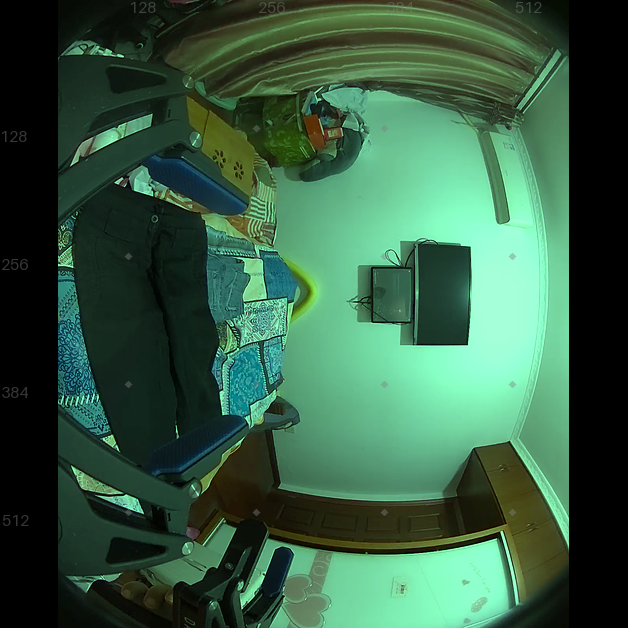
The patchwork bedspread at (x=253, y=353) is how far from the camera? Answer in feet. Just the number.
3

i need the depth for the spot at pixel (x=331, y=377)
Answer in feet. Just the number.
6

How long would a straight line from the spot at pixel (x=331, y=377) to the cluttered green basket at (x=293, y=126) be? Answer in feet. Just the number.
6

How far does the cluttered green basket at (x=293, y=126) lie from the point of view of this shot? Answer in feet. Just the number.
4

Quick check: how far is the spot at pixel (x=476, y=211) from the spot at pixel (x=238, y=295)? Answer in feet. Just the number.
6

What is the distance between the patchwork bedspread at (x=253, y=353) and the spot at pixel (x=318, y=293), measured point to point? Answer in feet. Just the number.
3

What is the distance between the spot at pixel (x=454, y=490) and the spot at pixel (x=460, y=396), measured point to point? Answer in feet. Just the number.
4

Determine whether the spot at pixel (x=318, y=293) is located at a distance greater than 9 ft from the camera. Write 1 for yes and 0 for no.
0

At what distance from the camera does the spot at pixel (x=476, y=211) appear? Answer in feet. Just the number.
5

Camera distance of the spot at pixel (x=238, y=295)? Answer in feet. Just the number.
3

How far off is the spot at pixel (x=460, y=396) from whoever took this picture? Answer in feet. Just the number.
5

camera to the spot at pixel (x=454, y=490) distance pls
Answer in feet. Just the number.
6

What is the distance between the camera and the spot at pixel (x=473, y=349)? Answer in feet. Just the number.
5

